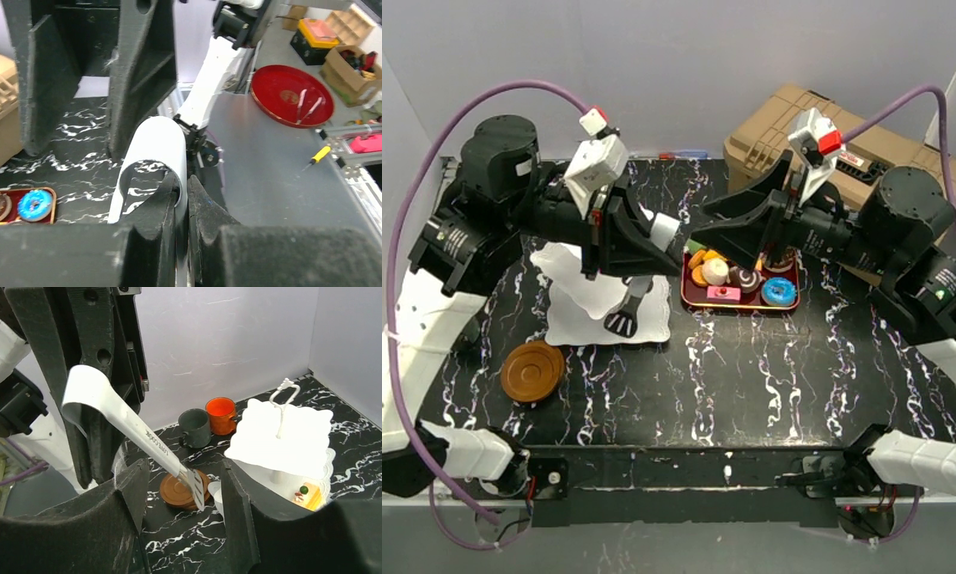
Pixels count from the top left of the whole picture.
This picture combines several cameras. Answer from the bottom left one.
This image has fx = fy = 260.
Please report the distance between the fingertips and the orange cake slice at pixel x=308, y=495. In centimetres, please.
36.8 cm, roughly.
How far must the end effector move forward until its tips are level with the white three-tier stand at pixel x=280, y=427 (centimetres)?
Close to 20.2 cm.
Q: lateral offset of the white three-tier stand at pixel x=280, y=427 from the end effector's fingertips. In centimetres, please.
That's 15.2 cm to the right.
